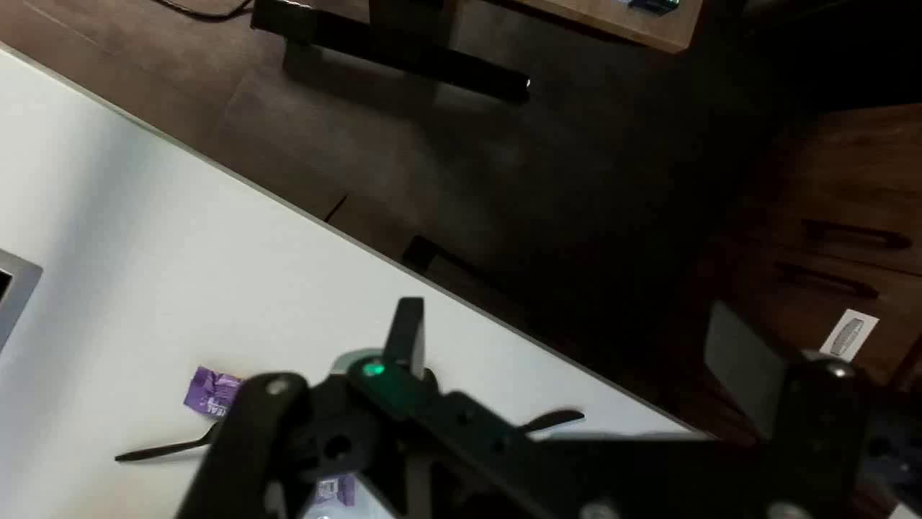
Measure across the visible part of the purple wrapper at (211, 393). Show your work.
Real size ≈ 4.4 cm
Edge pixels: (203, 414), (219, 373)
Apparent size = √((219 − 203)² + (414 − 373)²) = 44 px
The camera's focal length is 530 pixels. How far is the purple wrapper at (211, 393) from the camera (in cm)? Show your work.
Distance = focal length × real size ÷ apparent size = 530 × 4.4 ÷ 44 = 53.0 cm
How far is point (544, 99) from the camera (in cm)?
142.3
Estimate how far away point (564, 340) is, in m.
1.556
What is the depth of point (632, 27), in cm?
69.5
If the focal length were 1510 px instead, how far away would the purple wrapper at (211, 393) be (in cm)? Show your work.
Distance = focal length × real size ÷ apparent size = 1510 × 4.4 ÷ 44 = 151.0 cm
